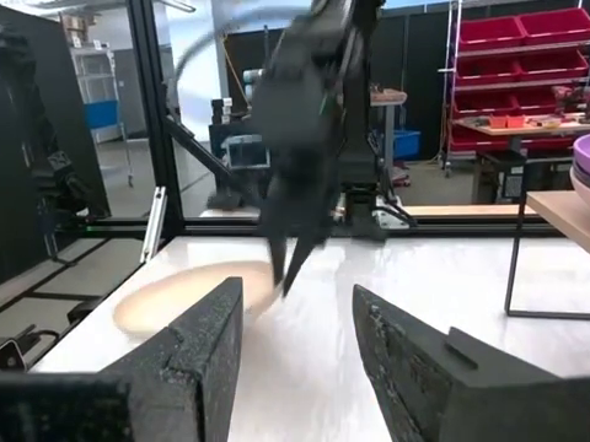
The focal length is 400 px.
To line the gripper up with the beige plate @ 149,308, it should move fourteen centimetres left and twenty-two centimetres down.
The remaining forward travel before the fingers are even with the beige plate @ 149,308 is thirty-four centimetres.
